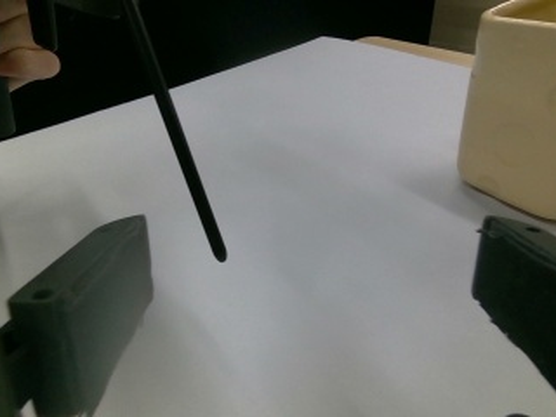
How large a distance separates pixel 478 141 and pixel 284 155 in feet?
0.51

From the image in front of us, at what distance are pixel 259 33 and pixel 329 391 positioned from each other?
903 mm

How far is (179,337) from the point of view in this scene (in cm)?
19.9

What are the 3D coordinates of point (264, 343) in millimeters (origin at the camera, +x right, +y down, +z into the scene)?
(-7, 68, 189)

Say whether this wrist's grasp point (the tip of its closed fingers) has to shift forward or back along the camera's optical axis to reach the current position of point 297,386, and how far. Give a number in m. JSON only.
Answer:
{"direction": "forward", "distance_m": 0.057}

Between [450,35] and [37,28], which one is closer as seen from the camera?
[37,28]

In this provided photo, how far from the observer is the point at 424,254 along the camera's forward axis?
21.9 cm

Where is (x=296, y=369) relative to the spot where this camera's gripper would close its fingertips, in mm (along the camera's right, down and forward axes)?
(-1, 67, 64)

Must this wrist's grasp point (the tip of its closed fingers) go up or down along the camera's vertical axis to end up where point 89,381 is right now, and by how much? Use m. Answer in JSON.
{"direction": "down", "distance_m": 0.022}

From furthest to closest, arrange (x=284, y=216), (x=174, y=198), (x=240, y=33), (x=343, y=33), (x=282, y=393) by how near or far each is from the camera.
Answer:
1. (x=343, y=33)
2. (x=240, y=33)
3. (x=174, y=198)
4. (x=284, y=216)
5. (x=282, y=393)

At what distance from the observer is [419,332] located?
7.14 inches

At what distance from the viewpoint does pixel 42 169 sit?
1.227 ft

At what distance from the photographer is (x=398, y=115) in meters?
0.36

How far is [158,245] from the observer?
0.850 ft

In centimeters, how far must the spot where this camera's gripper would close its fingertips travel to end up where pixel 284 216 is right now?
15.3

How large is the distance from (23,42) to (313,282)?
196 mm

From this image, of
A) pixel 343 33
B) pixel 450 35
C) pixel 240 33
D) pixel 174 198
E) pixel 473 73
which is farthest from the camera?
pixel 450 35

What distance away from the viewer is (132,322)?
8.3 centimetres

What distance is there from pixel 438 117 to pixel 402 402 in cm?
26.6

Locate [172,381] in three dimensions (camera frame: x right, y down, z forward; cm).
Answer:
(-5.0, 8.3, 18.0)

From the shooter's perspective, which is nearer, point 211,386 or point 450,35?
point 211,386

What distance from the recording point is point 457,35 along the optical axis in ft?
4.59

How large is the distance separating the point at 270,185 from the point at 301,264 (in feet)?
0.30

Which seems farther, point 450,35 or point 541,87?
point 450,35

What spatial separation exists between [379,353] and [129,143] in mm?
329

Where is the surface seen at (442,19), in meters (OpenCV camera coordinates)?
(0.619, -0.710, 1.410)

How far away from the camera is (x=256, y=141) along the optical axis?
358 mm
